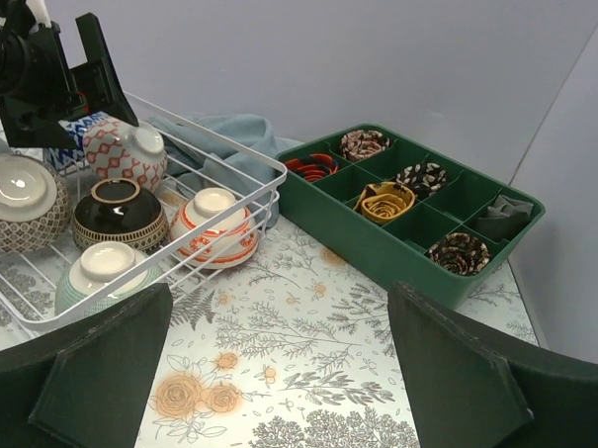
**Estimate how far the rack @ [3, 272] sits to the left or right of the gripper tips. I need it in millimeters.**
left by 323

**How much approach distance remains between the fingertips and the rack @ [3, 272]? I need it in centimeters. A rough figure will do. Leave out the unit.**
18

